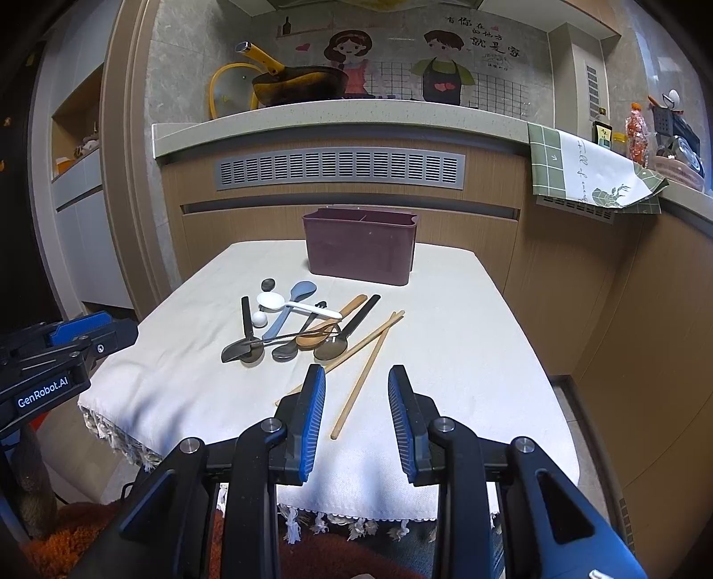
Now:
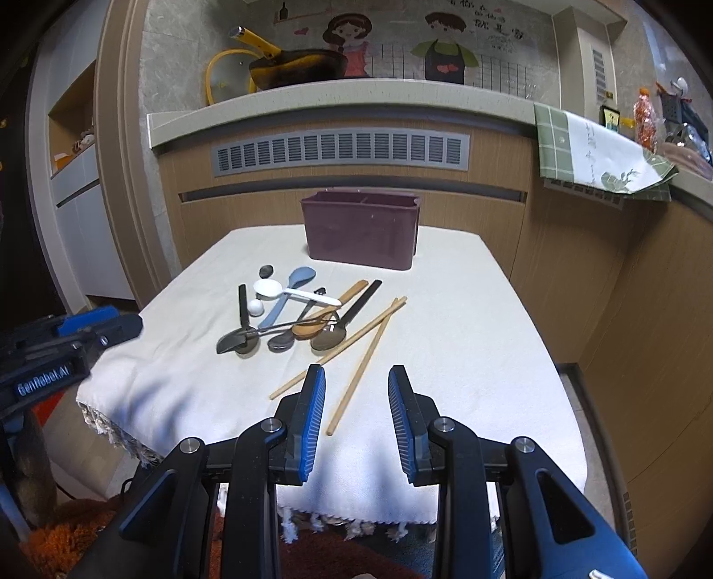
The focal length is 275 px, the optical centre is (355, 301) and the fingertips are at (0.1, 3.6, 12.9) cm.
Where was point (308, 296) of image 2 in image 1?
[310, 309]
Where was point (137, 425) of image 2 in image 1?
[142, 430]
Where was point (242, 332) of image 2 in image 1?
[246, 342]
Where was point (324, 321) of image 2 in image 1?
[326, 333]
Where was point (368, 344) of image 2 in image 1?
[368, 355]
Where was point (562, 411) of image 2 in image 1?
[557, 417]
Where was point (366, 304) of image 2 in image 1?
[366, 317]
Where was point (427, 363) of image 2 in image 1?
[425, 371]
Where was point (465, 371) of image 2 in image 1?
[462, 378]
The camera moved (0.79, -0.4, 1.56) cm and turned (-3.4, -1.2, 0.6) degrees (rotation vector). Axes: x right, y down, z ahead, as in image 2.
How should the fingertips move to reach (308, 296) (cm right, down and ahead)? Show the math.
Match in image 1: (310, 309)
Lens distortion: small
Without the rotation = (310, 309) rotated by (3.4, 1.2, -0.6) degrees = (316, 293)
Parallax in x = 316 - 308 = 8 px, too small to triangulate
Depth by eye ≈ 35.8 cm
Right of the camera = (x - centre x) * depth / focal length = (308 - 355) * 35.8 / 275 = -6.1 cm
Down from the camera = (y - centre y) * depth / focal length = (296 - 301) * 35.8 / 275 = -0.7 cm
From the fingertips = (right, down, depth) - fingertips = (-6.1, -0.7, 35.8) - (0.1, 3.6, 12.9) = (-6.2, -4.3, 22.9) cm
Between the fingers? no
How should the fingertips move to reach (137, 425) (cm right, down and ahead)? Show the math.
Match in image 1: (142, 430)
Lens distortion: too large to triangulate
Depth by eye ≈ 19.2 cm
Right of the camera ≈ -22.2 cm
Down from the camera ≈ 12.7 cm
From the fingertips = (right, down, depth) - fingertips = (-22.2, 12.7, 19.2) - (0.1, 3.6, 12.9) = (-22.3, 9.1, 6.3) cm
Between the fingers? no
